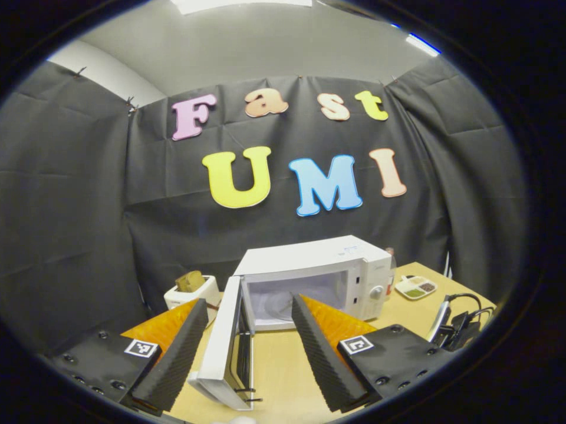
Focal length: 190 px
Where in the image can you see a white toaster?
x=190, y=292
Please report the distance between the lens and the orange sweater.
This photo doesn't show any orange sweater.
